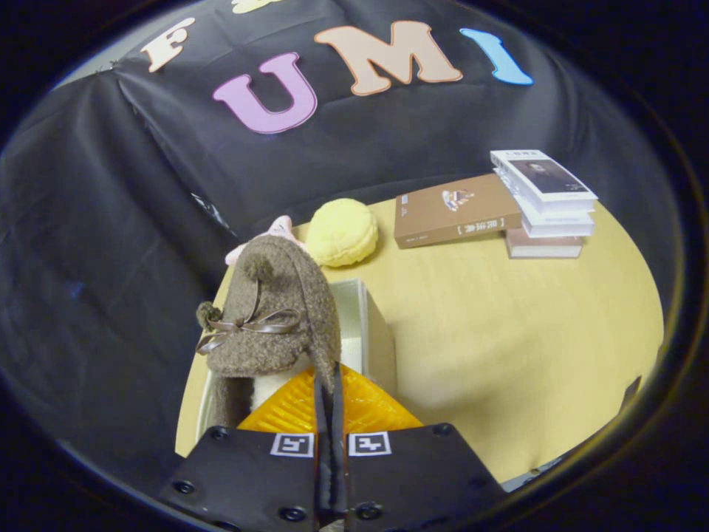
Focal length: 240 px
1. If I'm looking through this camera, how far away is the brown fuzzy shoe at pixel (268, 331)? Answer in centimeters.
Roughly 13.4 cm
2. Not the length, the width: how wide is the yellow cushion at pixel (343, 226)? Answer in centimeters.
Roughly 13.8 cm
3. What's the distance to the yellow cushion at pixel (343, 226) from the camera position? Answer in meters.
Roughly 0.457 m
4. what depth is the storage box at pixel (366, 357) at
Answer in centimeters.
Roughly 19.5 cm
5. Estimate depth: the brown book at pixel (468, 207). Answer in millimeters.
Roughly 408 mm
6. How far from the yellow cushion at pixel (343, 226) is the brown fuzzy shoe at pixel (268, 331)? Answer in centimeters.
Roughly 35.9 cm
